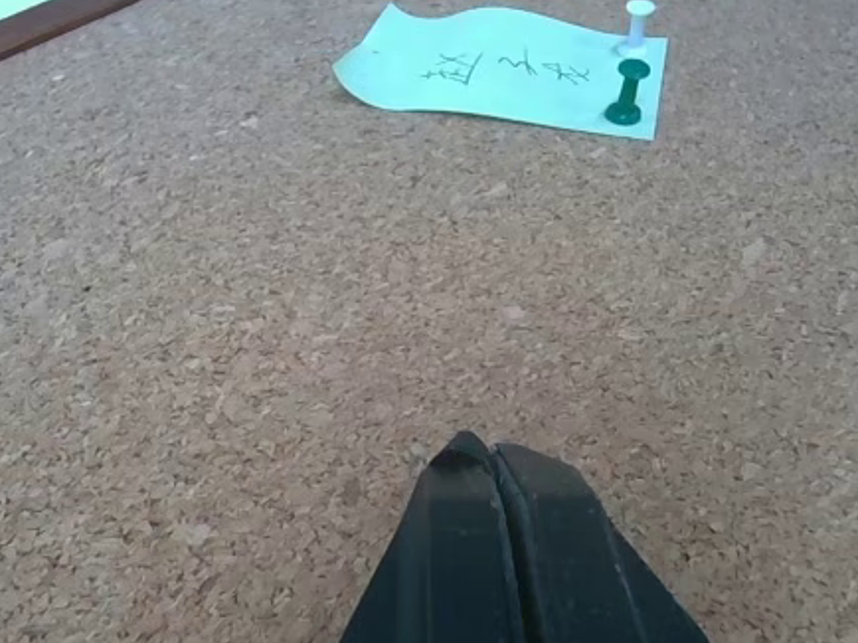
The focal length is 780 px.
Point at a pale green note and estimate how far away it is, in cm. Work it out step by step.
Pixel: (499, 62)
Opposite edges: (355, 48), (661, 84)
Span in the image = √((661 - 355)² + (84 - 48)²) = 308 px
True span ≈ 7.5 cm
Distance from the camera = focal length × true span / span in the image = 780 × 7.5 / 308 = 19.0 cm
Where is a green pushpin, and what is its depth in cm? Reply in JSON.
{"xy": [635, 70], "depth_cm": 16.2}
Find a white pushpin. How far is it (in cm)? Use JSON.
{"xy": [639, 10], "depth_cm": 19.3}
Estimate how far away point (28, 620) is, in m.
0.096
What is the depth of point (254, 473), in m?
0.110
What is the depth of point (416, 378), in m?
0.121
